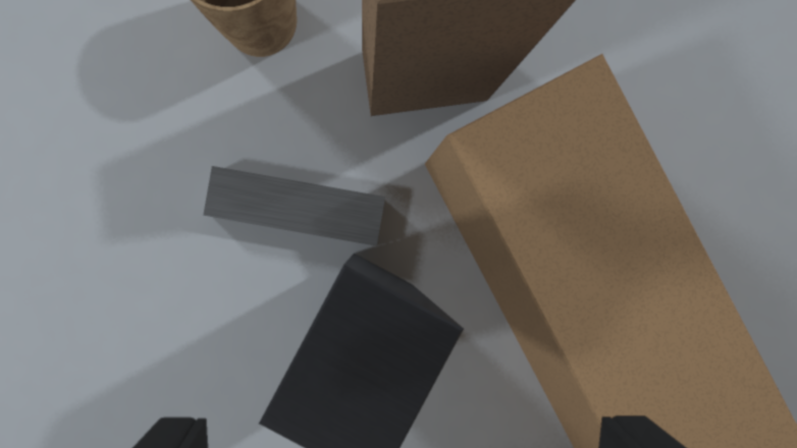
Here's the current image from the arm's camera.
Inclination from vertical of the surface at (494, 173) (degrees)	90
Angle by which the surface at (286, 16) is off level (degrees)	85
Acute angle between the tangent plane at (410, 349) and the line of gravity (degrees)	90
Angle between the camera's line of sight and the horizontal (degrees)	85
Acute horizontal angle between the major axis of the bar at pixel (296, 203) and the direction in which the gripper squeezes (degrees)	10
